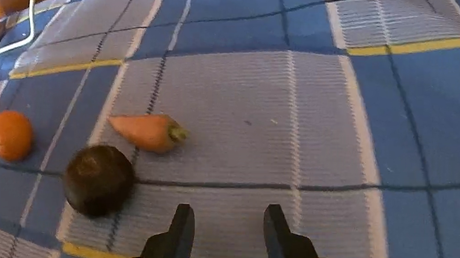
1. Where should a text box go to avoid covering the carrot located at (150,132), left or right?
right
2. Suppose the dark round fruit located at (100,182) gets flicked horizontally so it crosses the whole picture before leaving. Does it go left or right?
right
